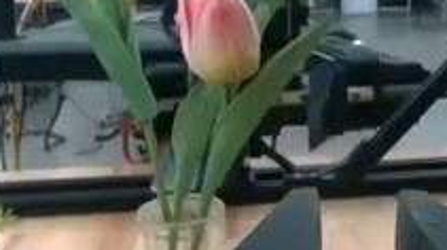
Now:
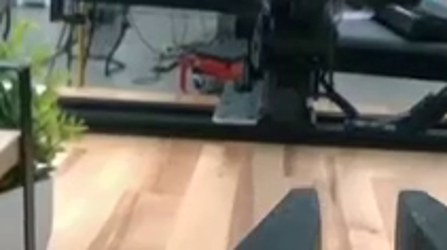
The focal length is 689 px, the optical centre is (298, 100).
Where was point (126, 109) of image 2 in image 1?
[62, 188]
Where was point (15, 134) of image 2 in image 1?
out of view
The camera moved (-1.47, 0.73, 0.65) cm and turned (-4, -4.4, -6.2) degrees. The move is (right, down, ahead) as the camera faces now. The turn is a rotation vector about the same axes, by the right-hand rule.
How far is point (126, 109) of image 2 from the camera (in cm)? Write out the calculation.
Same point in image 1: (62, 188)
Lens distortion: small
Corrected for the turn = (62, 188) rotated by (4, 4.4, 6.2) degrees = (115, 116)
Parallax in x = 115 - 126 = -11 px
Pixels from centre = 115 - 298 = -183 px
Depth = (focal length * move right - pixels from centre * move ahead) / parallax = (689 * (-1.47) - (-183) * 0.65) / (-11) = (-1012.83 - (-118.95)) / (-11) = -893.88 / (-11) = 81.3 cm
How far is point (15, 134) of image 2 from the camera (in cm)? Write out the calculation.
Same point in image 1: out of view, so can't triangulate
Depth ≈ 32.6 cm
